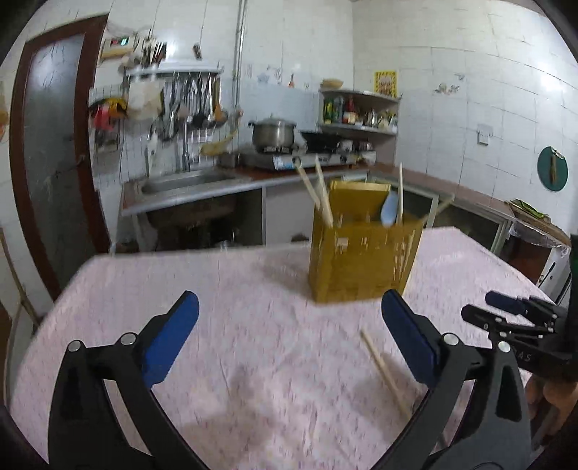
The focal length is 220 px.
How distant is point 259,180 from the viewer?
991 millimetres

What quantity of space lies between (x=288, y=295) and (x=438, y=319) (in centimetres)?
24.5

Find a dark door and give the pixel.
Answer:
(54,145)

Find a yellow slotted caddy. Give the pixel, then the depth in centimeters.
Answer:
[363, 260], 29.3 centimeters

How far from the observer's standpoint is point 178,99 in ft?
3.376

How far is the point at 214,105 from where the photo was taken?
1.144 metres

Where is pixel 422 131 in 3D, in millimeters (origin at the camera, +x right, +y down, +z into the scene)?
(1183, -876, 1577)

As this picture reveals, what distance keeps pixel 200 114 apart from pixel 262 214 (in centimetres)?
69.1

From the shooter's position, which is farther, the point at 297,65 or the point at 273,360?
the point at 297,65

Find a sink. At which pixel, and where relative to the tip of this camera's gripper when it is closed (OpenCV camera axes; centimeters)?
[188, 180], offset (-53.9, -30.3, 96.4)

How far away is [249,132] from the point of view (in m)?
1.453

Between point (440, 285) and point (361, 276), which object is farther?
point (440, 285)

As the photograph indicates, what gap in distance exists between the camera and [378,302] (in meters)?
0.322

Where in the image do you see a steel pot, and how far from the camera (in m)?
(273, 131), 1.154 m

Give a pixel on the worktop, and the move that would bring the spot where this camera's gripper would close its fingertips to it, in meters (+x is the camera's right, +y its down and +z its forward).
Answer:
(252, 325), offset (-0.048, 0.091, 0.145)

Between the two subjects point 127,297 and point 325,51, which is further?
point 325,51

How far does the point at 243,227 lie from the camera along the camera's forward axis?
1.254 meters

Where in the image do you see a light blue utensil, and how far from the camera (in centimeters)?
[389,209], 33.7 centimeters

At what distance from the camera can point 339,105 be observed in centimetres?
171.0

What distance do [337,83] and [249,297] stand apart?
1936mm

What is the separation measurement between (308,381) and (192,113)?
52.83 inches

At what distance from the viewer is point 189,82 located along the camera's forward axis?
987mm

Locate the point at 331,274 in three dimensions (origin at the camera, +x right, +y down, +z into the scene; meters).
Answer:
(0.059, 0.061, 0.298)
